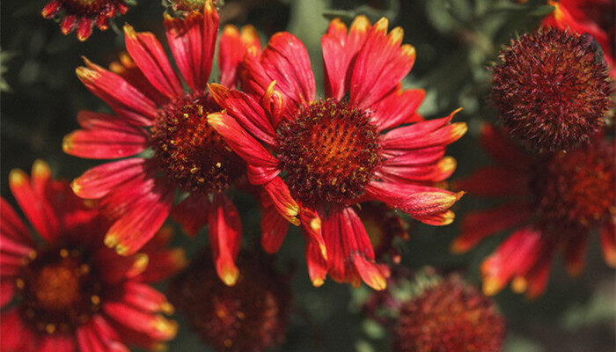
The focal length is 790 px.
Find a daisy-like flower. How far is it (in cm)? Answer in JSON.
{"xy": [337, 143], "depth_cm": 18.7}
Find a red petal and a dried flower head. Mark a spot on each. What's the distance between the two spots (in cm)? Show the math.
Red petal: at (413, 197), depth ≈ 18.6 cm
Dried flower head: at (552, 90), depth ≈ 18.6 cm
Difference across the image ≈ 4.2 cm
Depth difference = 18.6 − 18.6 = 0.0 cm
Distance = √(difference across the image² + depth difference²) = √(4.2² + 0.0²) = 4.2 cm
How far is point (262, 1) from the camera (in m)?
0.249
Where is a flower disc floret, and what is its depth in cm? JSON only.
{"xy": [328, 152], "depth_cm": 18.6}
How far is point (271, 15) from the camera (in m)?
0.249
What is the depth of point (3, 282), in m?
0.228
